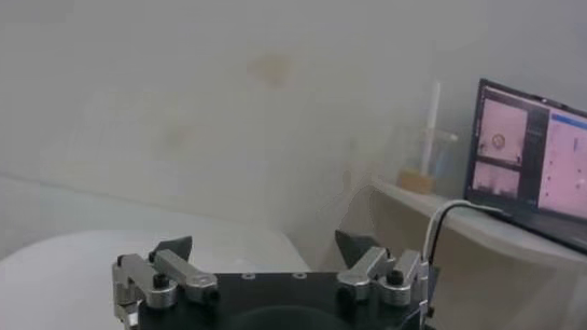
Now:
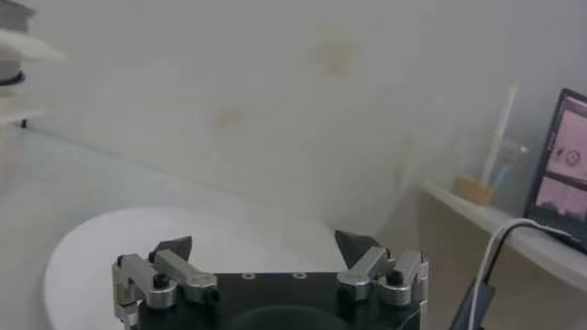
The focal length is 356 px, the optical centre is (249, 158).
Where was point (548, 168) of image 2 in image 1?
[479, 153]
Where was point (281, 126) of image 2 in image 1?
[227, 141]
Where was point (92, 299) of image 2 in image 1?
[22, 326]
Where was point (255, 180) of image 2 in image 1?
[208, 197]
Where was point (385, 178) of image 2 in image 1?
[334, 181]
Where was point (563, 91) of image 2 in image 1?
[481, 81]
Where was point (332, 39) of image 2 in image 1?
[265, 52]
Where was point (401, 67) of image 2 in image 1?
[334, 73]
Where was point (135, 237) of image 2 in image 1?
[76, 262]
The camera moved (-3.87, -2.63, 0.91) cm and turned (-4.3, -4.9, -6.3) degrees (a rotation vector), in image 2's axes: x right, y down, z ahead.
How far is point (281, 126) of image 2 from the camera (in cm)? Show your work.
Same point in image 1: (227, 141)
Lens distortion: small
With the camera's turn undone = (227, 141) rotated by (4.3, 4.9, 6.3) degrees = (261, 114)
Disparity in x = 261 - 281 = -20 px
Pixels from centre = 261 - 249 = 12 px
Depth = (focal length · move right - pixels from centre · move ahead) / disparity = (356 · (-3.87) - 12 · 0.91) / (-20) = (-1377.72 - 10.92) / (-20) = -1388.64 / (-20) = 69.4 cm
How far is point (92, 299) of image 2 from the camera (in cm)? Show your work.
Same point in image 1: (22, 326)
Lens distortion: small
With the camera's turn undone = (22, 326) rotated by (4.3, 4.9, 6.3) degrees = (54, 265)
Disparity in x = 54 - 92 = -38 px
Pixels from centre = 54 - 249 = -195 px
Depth = (focal length · move right - pixels from centre · move ahead) / disparity = (356 · (-3.87) - (-195) · 0.91) / (-38) = (-1377.72 - (-177.45)) / (-38) = -1200.27 / (-38) = 31.6 cm
